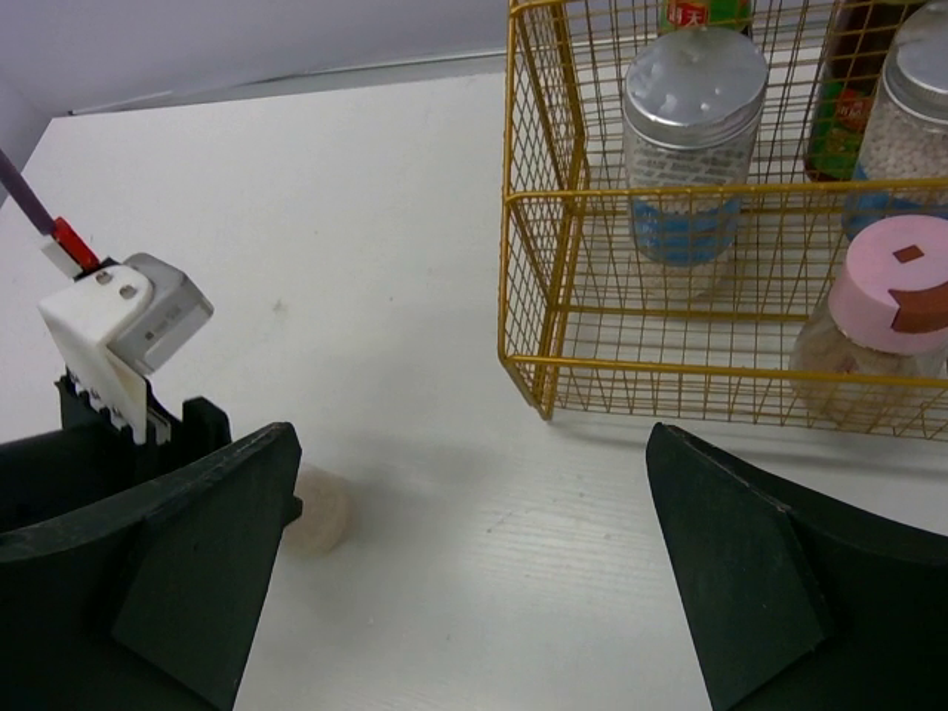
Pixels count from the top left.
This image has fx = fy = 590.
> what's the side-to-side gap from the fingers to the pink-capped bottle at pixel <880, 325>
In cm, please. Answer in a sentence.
For the fingers to line up with the pink-capped bottle at pixel <880, 325>, the hand should shift 16.2 centimetres to the right.
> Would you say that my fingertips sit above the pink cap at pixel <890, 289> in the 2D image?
No.
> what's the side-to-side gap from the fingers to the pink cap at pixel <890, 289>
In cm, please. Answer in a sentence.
For the fingers to line up with the pink cap at pixel <890, 289>, the hand should shift 16.1 centimetres to the right.
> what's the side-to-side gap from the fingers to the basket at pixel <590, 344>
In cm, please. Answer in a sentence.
For the fingers to line up with the basket at pixel <590, 344>, the hand should shift 8.2 centimetres to the right.
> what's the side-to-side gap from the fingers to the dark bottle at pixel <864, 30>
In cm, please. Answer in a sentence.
For the fingers to line up with the dark bottle at pixel <864, 30>, the hand should shift 17.7 centimetres to the right.
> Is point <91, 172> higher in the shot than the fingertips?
Yes.
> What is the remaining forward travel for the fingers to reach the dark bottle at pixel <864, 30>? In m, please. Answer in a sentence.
Projected onto the approach axis, the distance from the fingertips to the dark bottle at pixel <864, 30> comes to 0.200 metres.
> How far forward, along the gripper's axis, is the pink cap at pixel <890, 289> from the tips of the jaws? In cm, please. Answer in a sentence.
Depth-wise, along the approach, the pink cap at pixel <890, 289> lies in front of the fingers by 8.2 centimetres.
